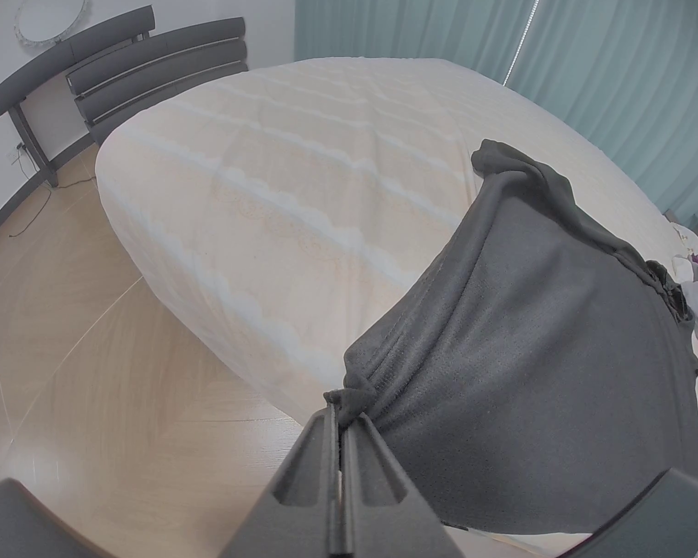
Measured in 3D, the distance from point (410, 161) to point (431, 377) is 200 mm.
Point (253, 446) sits 402 mm from the camera.
Measured in 3D, the distance from point (427, 323) to point (253, 446) is 488 mm.
